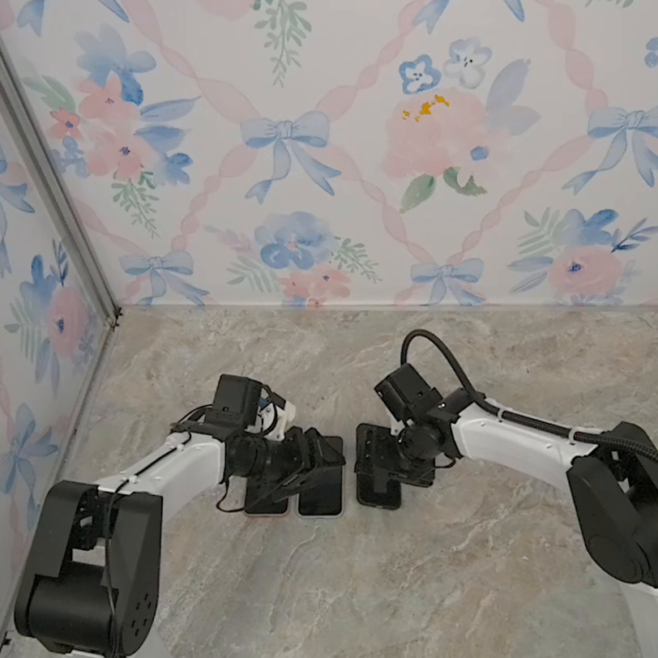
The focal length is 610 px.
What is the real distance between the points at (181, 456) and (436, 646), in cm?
45.8
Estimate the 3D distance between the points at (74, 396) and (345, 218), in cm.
61.5
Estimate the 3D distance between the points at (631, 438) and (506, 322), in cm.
66.4
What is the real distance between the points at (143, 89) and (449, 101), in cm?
47.2
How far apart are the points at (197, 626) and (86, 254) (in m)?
0.706
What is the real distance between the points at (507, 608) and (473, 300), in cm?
62.9
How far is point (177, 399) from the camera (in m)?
1.096
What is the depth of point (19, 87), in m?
0.905
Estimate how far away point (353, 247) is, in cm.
115.9
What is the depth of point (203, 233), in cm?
113.0
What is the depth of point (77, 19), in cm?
84.6
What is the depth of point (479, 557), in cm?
91.3
